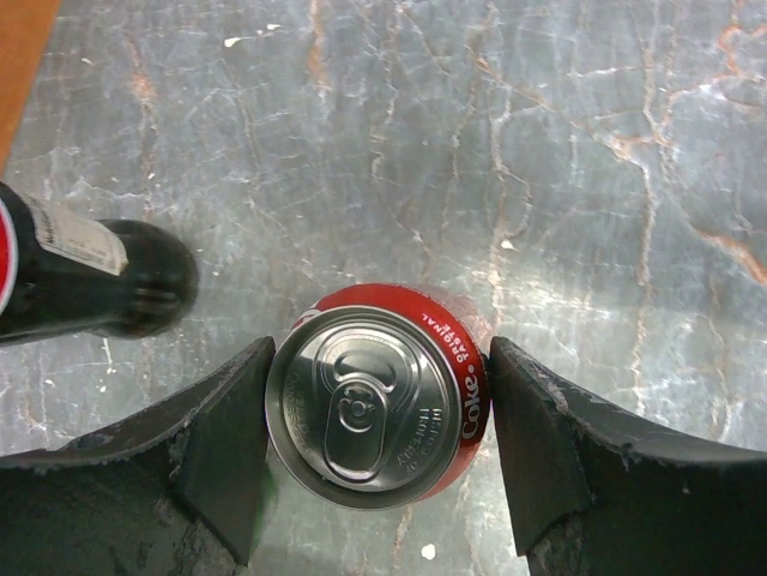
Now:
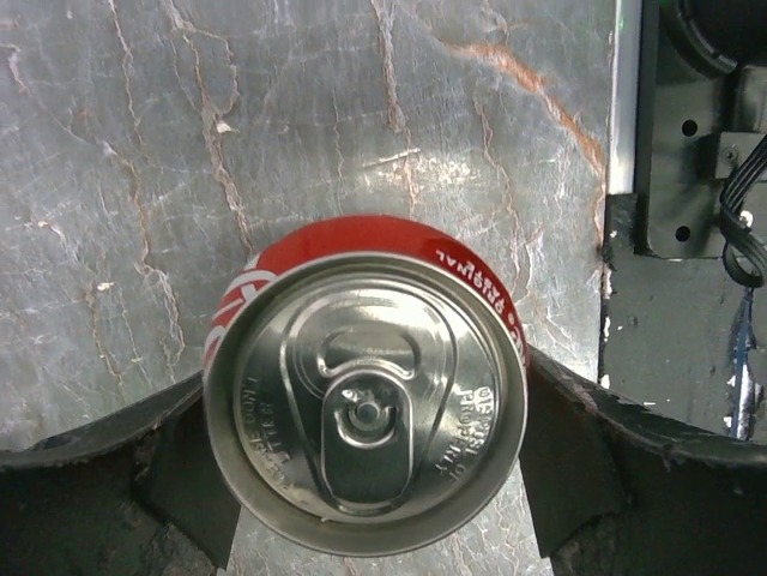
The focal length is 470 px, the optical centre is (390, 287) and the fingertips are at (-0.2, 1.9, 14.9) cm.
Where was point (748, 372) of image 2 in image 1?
out of view
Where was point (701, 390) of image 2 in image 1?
out of view
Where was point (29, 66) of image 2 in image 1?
[384, 168]
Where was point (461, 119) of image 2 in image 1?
[696, 289]
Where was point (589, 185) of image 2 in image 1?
out of view
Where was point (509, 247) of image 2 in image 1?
[711, 402]
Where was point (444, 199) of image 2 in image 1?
[665, 347]
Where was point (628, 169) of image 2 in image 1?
out of view
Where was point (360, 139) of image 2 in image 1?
[609, 282]
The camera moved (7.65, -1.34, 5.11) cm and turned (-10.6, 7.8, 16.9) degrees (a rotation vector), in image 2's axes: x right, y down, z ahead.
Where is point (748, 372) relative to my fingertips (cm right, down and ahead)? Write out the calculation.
Match in image 1: out of view, so can't triangulate
Depth ≈ 19.9 cm
Right of the camera ≈ 15.4 cm
Down from the camera ≈ 3.7 cm
From the fingertips = (right, down, depth) - fingertips = (15.4, 3.7, 19.9) - (-0.2, 1.9, 14.9) = (15.6, 1.8, 5.0) cm
Between the fingers? no
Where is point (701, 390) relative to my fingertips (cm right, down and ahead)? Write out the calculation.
Match in image 1: out of view, so can't triangulate
Depth ≈ 20.2 cm
Right of the camera ≈ 13.6 cm
Down from the camera ≈ 4.5 cm
From the fingertips = (right, down, depth) - fingertips = (13.6, 4.5, 20.2) - (-0.2, 1.9, 14.9) = (13.8, 2.6, 5.3) cm
Between the fingers? no
